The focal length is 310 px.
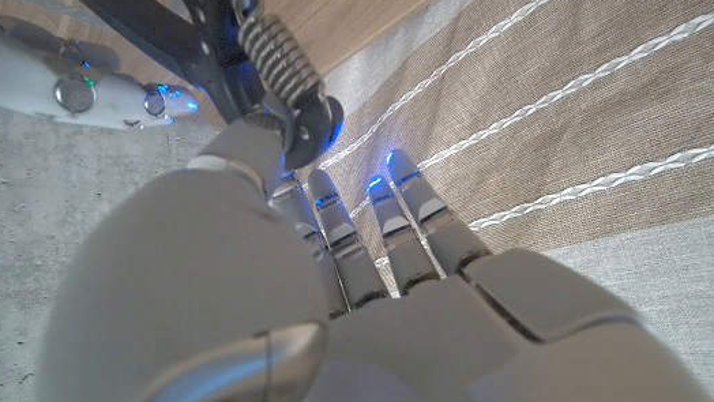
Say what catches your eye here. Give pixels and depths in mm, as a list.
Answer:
- coil (275,55): 100 mm

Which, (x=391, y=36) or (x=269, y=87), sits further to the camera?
(x=391, y=36)

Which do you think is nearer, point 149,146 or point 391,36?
point 391,36

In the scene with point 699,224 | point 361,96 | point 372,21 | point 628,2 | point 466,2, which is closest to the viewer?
point 699,224

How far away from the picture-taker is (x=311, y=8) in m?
0.435

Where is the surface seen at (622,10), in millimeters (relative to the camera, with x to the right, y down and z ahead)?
(273, -179, 319)

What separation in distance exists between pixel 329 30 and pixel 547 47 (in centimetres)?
29.8

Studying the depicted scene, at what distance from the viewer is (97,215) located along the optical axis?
0.555 metres

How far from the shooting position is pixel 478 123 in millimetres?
418

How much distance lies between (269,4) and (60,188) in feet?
1.479

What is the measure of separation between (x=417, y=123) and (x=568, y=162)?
0.211m

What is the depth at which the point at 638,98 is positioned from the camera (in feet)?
1.005

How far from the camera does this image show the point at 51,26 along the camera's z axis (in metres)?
0.405

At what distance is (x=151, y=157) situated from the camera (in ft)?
2.089

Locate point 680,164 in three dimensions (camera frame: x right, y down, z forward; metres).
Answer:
(0.308, -0.032, 0.284)

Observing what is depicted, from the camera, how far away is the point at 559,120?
13.89 inches

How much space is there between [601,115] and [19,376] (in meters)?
0.831

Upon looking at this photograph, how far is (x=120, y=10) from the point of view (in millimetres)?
138
